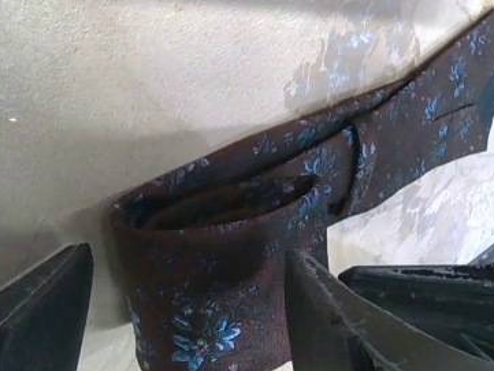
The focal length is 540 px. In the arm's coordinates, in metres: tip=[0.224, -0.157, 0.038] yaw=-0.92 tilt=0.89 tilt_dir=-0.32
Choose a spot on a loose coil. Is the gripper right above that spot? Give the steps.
Loose coil: pixel (214, 308)
Spot straight below the gripper: (186, 256)
Gap right in the image ≈ 0.001 m
Gap up in the image ≈ -0.013 m
Image right, in the arm's axes = (cos(yaw), sin(yaw)) = (cos(-0.92), sin(-0.92)) = (0.606, -0.796)
Image up, in the arm's axes = (-sin(yaw), cos(yaw)) = (0.796, 0.606)
Move = gap right × image right + gap up × image up = 0.001 × (0.606, -0.796) + (-0.013) × (0.796, 0.606) = (-0.010, -0.009) m
Target = tip + move = (0.224, -0.157) + (-0.010, -0.009) = (0.214, -0.166) m
Length of the move = √((-0.010)² + (-0.009)²) = 0.013 m
Lined up (within 0.02 m)? 0.013 < 0.02, so yes
